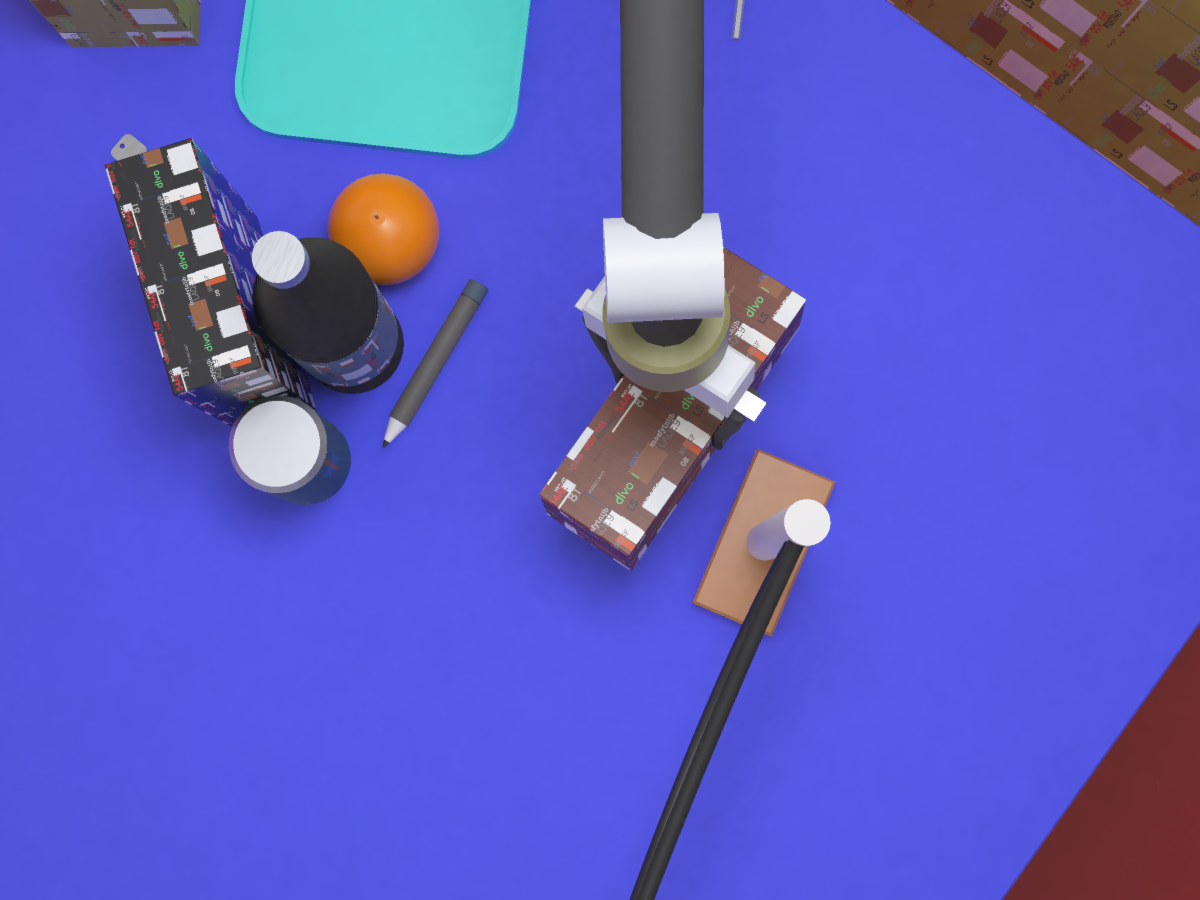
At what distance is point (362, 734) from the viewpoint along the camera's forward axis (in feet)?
4.034

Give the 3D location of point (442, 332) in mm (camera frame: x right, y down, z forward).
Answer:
(-116, -87, 1244)

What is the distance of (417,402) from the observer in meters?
1.240

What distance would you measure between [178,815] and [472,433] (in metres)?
0.350

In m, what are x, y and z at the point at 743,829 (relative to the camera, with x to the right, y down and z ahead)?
(0.104, 0.276, 1.224)

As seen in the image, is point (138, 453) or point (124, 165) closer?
point (124, 165)

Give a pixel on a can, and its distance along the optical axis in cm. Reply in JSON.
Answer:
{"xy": [289, 450], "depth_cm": 112.8}

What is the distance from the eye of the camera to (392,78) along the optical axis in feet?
4.187

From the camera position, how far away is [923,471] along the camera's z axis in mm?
1251

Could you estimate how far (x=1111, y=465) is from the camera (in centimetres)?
125.2

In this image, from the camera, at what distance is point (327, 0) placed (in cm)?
128.2

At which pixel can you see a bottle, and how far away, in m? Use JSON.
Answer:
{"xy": [325, 312], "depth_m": 1.037}

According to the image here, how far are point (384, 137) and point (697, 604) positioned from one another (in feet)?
1.384

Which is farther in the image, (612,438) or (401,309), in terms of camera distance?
(401,309)

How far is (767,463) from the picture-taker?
1.236 m

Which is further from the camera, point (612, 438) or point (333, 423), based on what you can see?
point (333, 423)

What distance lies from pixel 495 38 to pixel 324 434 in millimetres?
353

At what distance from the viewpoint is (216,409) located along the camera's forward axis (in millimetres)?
1130

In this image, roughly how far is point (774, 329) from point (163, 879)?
591 mm
